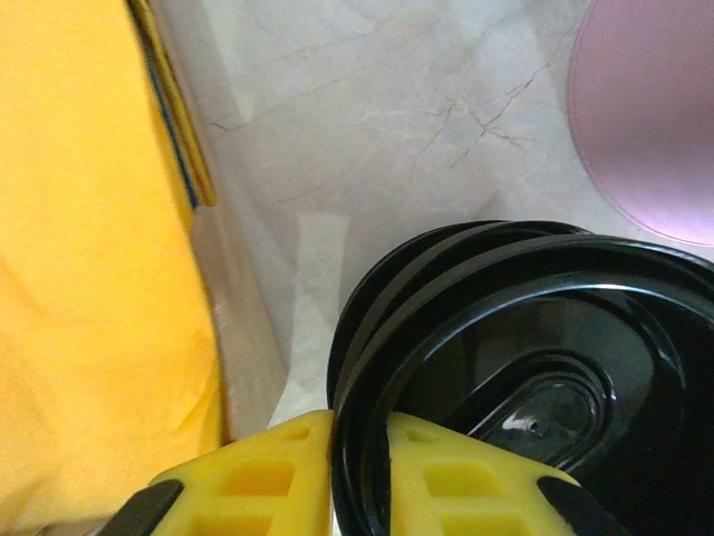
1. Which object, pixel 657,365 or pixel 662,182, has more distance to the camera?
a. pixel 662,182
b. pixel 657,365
a.
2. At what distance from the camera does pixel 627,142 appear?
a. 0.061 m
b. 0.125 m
b.
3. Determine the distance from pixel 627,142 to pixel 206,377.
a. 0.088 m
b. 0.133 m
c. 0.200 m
b.
